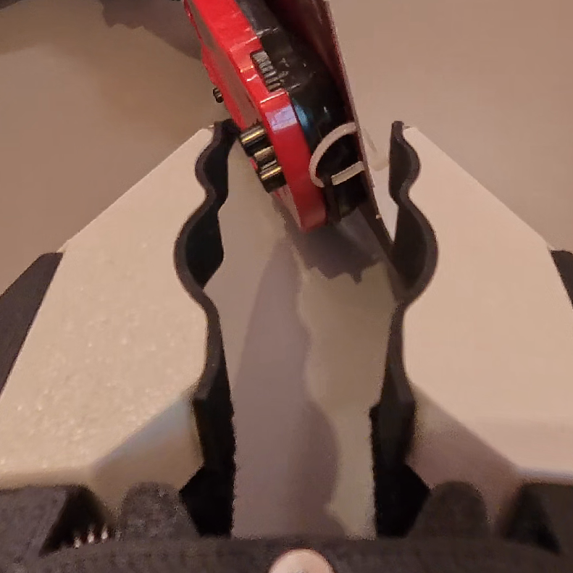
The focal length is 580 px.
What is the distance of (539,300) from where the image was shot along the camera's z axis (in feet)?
0.276

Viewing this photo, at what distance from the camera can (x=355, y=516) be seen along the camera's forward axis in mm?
170

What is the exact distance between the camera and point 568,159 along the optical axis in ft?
0.625

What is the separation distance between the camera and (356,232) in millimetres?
208

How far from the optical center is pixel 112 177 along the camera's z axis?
266 mm

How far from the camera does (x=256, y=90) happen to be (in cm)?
13.9

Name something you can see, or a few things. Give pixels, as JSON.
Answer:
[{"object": "white zip tie", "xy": [336, 156]}]
